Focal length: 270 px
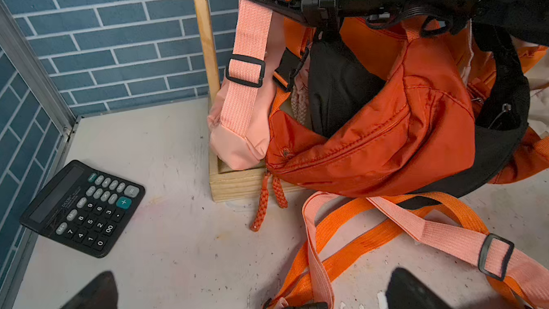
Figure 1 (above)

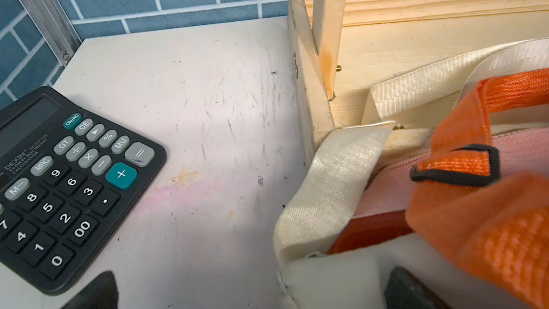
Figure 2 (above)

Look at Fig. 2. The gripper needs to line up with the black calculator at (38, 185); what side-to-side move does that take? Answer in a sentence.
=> Compared with the fingertips, the black calculator at (38, 185) sits off to the side by 16.1 centimetres left.
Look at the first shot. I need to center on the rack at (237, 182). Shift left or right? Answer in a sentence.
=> In the photo, the rack at (237, 182) is found to the left of the gripper.
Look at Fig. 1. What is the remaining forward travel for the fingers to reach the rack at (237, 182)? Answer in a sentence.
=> The forward distance from the fingertips along the gripper's axis to the rack at (237, 182) is 28.1 centimetres.
